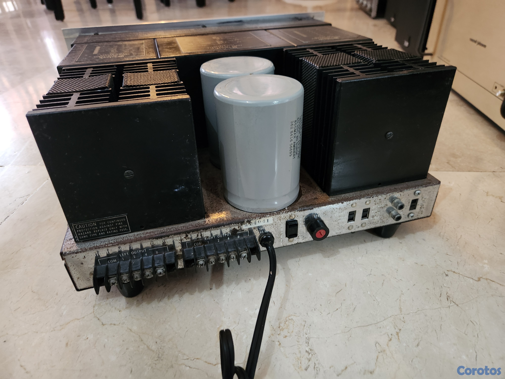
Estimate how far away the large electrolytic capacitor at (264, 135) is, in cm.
31.6
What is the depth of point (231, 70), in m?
0.343
